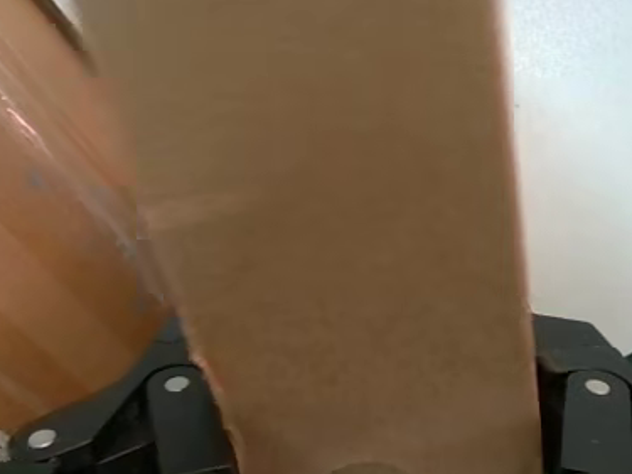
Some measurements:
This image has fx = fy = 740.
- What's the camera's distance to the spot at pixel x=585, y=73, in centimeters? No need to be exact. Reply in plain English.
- Depth: 34 centimeters.
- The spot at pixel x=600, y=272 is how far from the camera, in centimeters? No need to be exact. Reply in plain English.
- I'd say 38 centimeters.
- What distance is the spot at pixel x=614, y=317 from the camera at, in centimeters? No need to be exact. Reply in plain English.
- About 40 centimeters.
